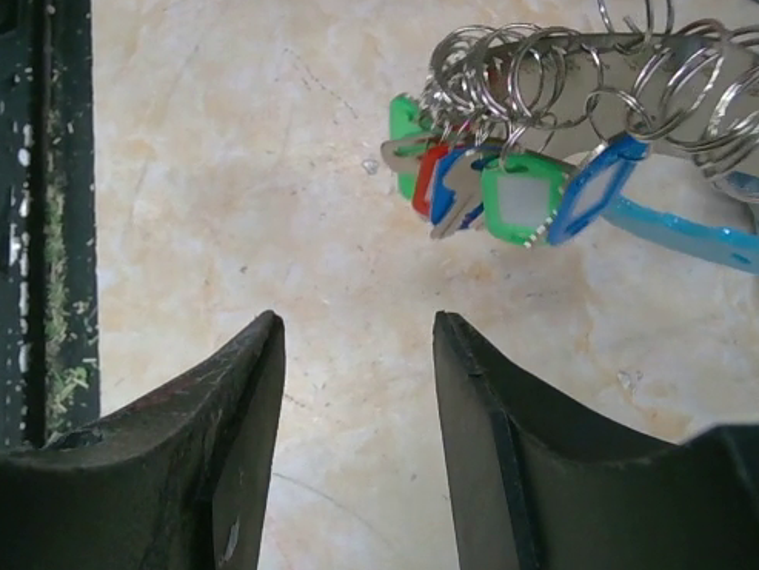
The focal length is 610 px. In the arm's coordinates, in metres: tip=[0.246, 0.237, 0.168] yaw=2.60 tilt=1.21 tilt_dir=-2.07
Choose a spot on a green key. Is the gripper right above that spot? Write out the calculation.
Green key: pixel (522, 191)
Where the gripper would land: (397, 390)
Offset right in the picture ≈ 0.045 m
Offset up in the picture ≈ 0.043 m
Picture right, in the arm's axes = (cos(yaw), sin(yaw)) = (cos(2.60), sin(2.60)) = (-0.857, 0.516)
Picture up, in the arm's axes = (-sin(yaw), cos(yaw)) = (-0.516, -0.857)
Move = offset right · picture right + offset up · picture up = 0.045 · (-0.857, 0.516) + 0.043 · (-0.516, -0.857) = (-0.061, -0.014) m
New position = tip + move = (0.246, 0.237) + (-0.061, -0.014) = (0.185, 0.223) m
Distance to move = √((-0.061)² + (-0.014)²) = 0.063 m
Lined up (within 0.02 m)? 0.063 ≥ 0.02, so no
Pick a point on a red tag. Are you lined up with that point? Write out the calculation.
Red tag: pixel (427, 170)
Where the gripper would land: (397, 390)
Offset right in the picture ≈ 0.018 m
Offset up in the picture ≈ 0.056 m
Picture right, in the arm's axes = (cos(yaw), sin(yaw)) = (cos(2.60), sin(2.60)) = (-0.857, 0.516)
Picture up, in the arm's axes = (-sin(yaw), cos(yaw)) = (-0.516, -0.857)
Move = offset right · picture right + offset up · picture up = 0.018 · (-0.857, 0.516) + 0.056 · (-0.516, -0.857) = (-0.044, -0.039) m
New position = tip + move = (0.246, 0.237) + (-0.044, -0.039) = (0.202, 0.198) m
Distance to move = √((-0.044)² + (-0.039)²) = 0.059 m
Lined up (within 0.02 m)? 0.059 ≥ 0.02, so no
